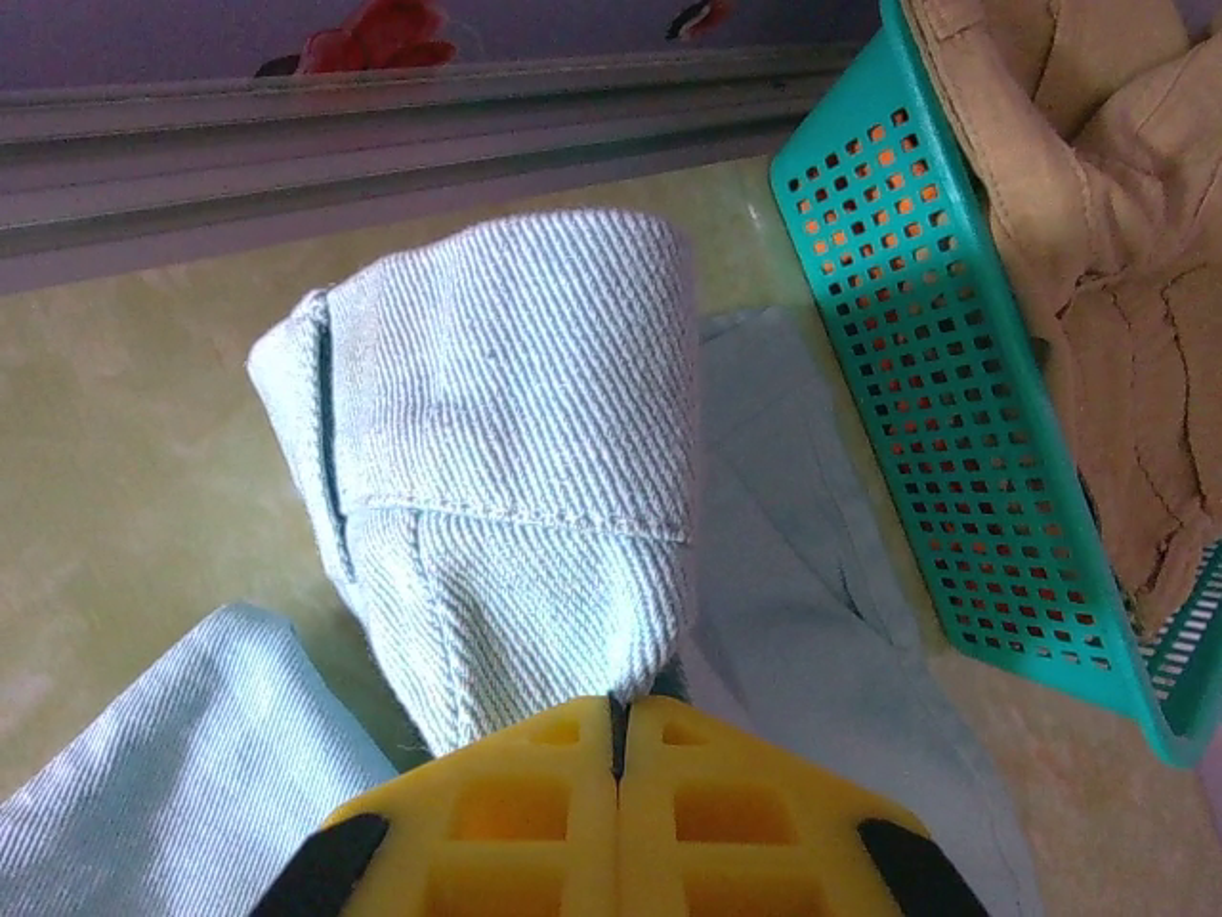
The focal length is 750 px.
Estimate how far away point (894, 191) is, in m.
0.31
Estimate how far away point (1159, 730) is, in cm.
30.0
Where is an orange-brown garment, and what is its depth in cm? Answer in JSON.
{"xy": [1083, 104], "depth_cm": 32.1}
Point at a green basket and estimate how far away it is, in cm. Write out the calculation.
Position in the image: (871, 186)
Opposite edges: (805, 121), (1187, 765)
Size in the image = sqrt((1187 - 805)^2 + (765 - 121)^2) = 749 px
Actual size ≈ 31.8 cm
Distance = focal length * actual size / size in the image = 750 * 31.8 / 749 = 31.8 cm
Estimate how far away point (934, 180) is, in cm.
28.8
